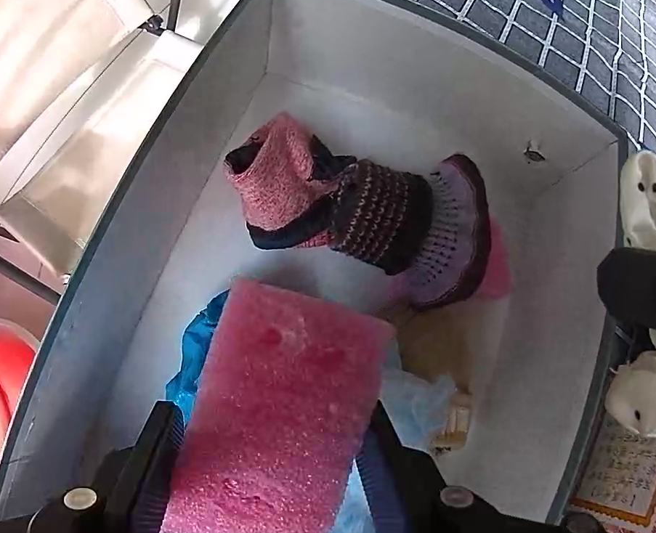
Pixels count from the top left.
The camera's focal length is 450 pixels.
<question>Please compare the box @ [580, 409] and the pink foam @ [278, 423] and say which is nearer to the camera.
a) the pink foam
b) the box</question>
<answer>a</answer>
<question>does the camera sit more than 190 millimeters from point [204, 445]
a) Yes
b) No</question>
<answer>b</answer>
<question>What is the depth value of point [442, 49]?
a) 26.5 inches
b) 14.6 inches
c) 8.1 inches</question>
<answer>c</answer>
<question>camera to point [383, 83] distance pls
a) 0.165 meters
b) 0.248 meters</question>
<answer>b</answer>
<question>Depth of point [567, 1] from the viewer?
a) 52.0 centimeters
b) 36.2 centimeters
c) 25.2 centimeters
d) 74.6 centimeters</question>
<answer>b</answer>
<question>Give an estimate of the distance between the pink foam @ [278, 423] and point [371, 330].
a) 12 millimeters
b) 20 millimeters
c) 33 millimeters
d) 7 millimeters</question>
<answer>c</answer>
